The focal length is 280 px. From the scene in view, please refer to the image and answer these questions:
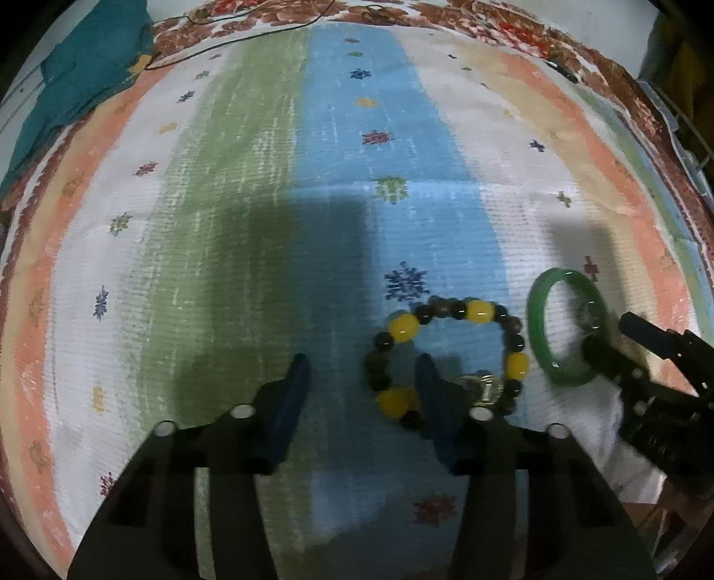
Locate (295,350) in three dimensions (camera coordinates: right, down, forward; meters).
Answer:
(-0.030, 0.025, 0.120)

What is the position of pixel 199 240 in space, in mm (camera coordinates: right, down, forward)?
(-93, -31, 135)

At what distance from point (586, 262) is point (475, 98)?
7.49 inches

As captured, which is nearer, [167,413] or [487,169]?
[167,413]

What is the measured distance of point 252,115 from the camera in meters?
0.18

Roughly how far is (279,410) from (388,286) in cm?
8.0

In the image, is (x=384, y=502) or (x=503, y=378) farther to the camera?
(x=503, y=378)

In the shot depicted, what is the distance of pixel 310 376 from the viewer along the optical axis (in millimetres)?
117

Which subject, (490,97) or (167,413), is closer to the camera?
(167,413)

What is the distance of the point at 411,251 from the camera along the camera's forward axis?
0.14 m

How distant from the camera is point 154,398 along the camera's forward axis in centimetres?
10.1

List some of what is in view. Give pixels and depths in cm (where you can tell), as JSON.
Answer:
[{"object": "striped cloth", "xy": [335, 133], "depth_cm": 17.2}, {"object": "thin dark cable", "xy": [249, 38]}]

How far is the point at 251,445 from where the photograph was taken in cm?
6.5

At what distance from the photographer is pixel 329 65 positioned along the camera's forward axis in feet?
0.70

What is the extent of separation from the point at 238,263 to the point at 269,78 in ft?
0.70

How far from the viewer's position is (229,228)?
0.459ft

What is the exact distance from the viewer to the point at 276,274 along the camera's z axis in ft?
0.44

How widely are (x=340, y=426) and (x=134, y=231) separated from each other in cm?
17.5
